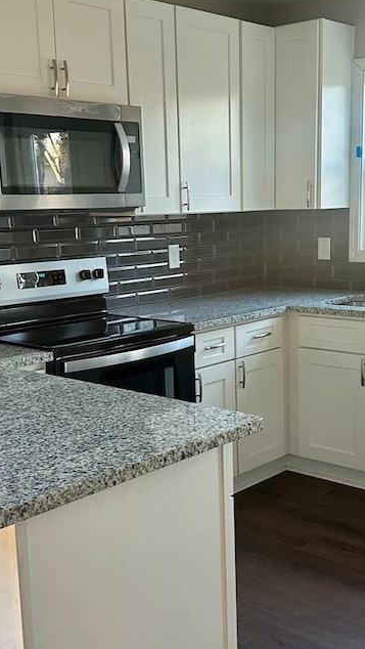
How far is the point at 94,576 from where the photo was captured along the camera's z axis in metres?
1.63

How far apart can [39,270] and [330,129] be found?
1740 mm

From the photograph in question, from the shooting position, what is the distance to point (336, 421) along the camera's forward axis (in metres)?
3.81

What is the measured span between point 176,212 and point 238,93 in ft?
2.42

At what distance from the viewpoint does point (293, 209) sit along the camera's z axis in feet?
14.0

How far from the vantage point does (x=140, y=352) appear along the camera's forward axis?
305 cm

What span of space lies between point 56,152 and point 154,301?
1.16 meters

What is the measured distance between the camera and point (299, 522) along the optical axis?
3.42 metres

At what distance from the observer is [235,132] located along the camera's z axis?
395cm

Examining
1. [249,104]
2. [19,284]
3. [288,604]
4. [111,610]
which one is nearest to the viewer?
[111,610]

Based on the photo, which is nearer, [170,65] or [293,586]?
[293,586]

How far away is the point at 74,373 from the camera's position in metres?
2.81

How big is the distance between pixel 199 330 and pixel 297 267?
4.52 ft

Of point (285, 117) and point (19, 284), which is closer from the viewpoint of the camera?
point (19, 284)

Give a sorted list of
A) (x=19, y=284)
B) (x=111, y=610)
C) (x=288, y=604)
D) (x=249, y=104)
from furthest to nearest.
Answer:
(x=249, y=104), (x=19, y=284), (x=288, y=604), (x=111, y=610)

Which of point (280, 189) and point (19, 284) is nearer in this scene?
point (19, 284)

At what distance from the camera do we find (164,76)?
3.53 metres

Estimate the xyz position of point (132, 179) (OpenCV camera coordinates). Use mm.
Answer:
(-206, -599, 3312)

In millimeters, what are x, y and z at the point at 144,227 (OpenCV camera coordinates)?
(-184, -474, 3912)

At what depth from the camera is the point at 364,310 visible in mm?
3624

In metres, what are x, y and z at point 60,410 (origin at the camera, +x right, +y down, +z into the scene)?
(-0.30, 0.21, 1.95)

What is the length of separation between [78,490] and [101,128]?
204cm

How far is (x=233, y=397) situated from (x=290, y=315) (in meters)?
0.57
